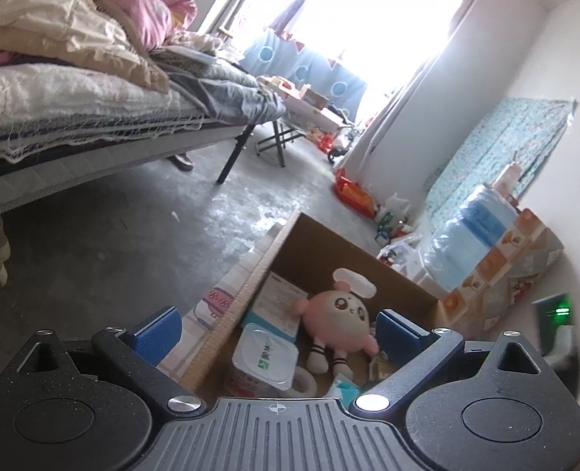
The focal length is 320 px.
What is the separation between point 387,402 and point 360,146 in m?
2.660

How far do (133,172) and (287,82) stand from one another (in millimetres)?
1779

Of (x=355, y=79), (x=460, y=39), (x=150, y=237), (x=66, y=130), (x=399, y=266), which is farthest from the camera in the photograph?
(x=355, y=79)

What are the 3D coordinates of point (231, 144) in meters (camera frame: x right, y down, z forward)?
(-0.382, -0.598, 2.024)

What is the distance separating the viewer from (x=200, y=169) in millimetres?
1541

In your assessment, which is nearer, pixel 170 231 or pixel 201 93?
pixel 201 93

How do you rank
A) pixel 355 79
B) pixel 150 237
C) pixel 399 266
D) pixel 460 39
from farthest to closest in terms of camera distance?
pixel 355 79 → pixel 460 39 → pixel 399 266 → pixel 150 237

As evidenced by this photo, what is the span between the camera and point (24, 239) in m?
0.653

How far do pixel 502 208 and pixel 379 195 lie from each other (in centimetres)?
162.9

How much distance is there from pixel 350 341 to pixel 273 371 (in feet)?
0.484

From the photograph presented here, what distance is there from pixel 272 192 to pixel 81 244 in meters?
1.191

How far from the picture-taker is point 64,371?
6.1 centimetres

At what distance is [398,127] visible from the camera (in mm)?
2368

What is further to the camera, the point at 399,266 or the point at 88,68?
the point at 399,266

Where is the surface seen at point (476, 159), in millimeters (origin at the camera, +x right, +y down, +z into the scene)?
(1209, -491, 1771)

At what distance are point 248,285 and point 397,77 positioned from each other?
3.520 metres

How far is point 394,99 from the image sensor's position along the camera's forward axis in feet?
7.941

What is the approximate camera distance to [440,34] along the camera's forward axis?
2.085 meters

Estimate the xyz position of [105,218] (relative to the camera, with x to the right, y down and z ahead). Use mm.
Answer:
(-599, -57, 913)

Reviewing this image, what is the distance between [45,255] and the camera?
26.45 inches

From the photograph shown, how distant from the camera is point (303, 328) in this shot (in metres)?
0.415

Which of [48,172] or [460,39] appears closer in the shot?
[48,172]

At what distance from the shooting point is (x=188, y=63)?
0.740 meters
